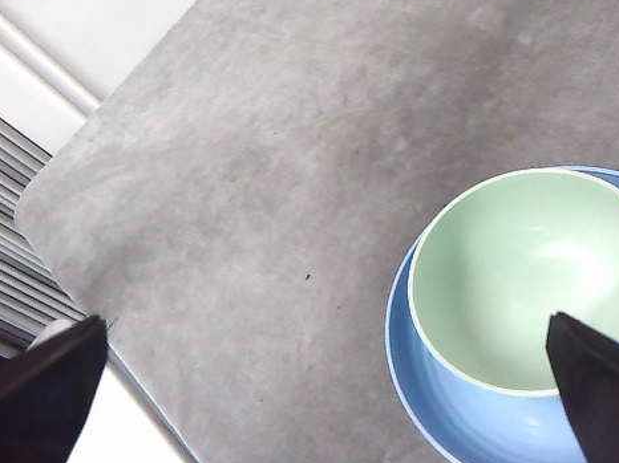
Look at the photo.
In the gripper frame, the vertical correction needed to align with the blue plate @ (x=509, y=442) is 17.8 cm down.
Relative to the gripper, the blue plate is on the right.
To line the gripper up with the green bowl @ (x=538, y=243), it needs to move 13.0 cm to the right.
Moving straight along its axis, the tool tip reaches the level of the blue plate after 15.4 cm.
For the fingertips to be even with the green bowl, the arm must advance 22.9 cm.
